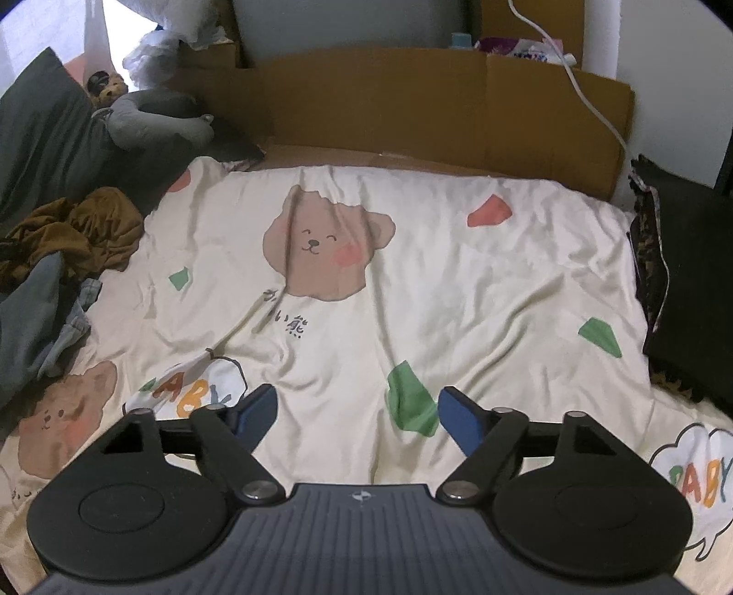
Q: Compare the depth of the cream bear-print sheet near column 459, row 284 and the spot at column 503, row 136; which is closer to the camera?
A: The cream bear-print sheet near column 459, row 284
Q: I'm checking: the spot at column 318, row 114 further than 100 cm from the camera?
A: No
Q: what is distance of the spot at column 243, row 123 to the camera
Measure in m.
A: About 0.732 m
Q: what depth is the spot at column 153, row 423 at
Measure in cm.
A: About 7.3 cm
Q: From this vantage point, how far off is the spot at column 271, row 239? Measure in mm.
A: About 452 mm
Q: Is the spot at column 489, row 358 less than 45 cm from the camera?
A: Yes
